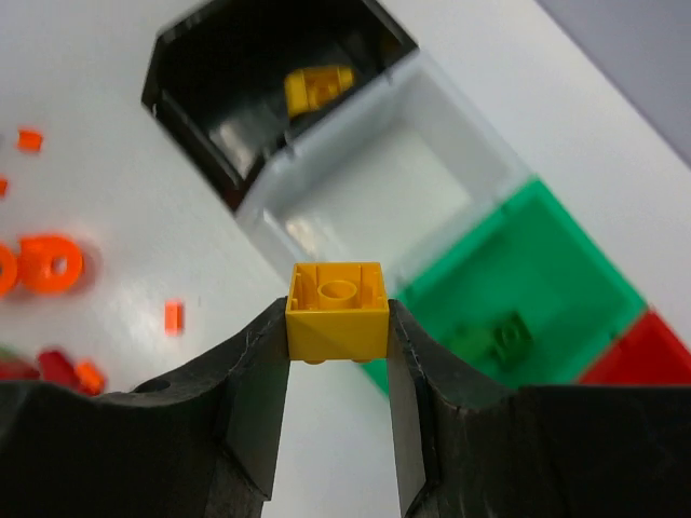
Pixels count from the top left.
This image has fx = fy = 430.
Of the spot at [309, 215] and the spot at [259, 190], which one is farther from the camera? spot at [309, 215]
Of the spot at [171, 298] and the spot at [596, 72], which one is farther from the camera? spot at [596, 72]
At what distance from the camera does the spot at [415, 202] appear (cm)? 36.7
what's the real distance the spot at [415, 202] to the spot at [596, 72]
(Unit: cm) 22.0
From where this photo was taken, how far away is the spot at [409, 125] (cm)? 37.3
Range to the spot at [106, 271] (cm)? 34.1
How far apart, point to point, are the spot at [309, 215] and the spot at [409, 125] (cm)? 11.9
